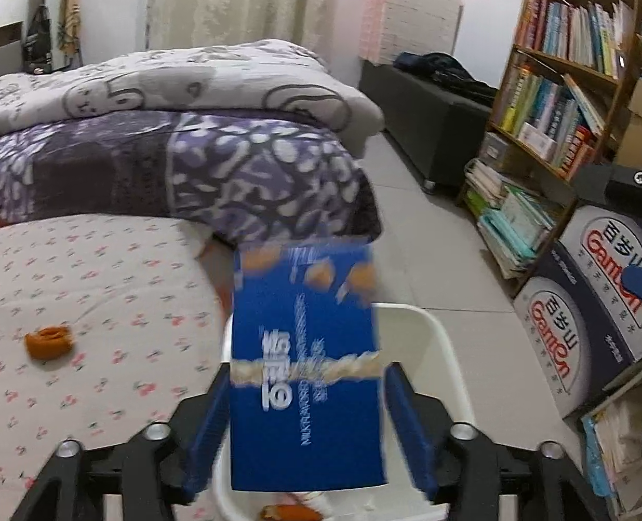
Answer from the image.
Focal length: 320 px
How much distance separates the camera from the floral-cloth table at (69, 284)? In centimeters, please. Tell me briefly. Looking through the camera, the floral-cloth table at (69, 284) is about 27.5 cm away.
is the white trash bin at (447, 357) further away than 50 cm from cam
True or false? false
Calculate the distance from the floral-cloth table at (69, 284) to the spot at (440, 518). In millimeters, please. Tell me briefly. As the crow flies, the floral-cloth table at (69, 284) to the spot at (440, 518) is 424 mm.
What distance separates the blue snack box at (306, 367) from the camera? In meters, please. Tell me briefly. Measured from the camera, the blue snack box at (306, 367) is 0.104 m away.
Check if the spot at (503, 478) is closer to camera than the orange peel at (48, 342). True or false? true
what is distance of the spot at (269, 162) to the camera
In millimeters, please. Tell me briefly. The spot at (269, 162) sits 414 mm from the camera.
